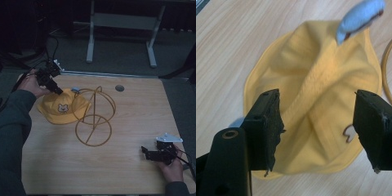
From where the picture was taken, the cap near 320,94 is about 6.0 inches away.
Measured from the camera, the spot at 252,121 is 3.0 inches away.
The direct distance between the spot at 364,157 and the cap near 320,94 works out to 5.4 inches.
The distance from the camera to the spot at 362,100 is 3.7 inches.
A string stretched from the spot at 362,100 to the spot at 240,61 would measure 8.6 inches.
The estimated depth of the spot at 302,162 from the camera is 6.8 inches.
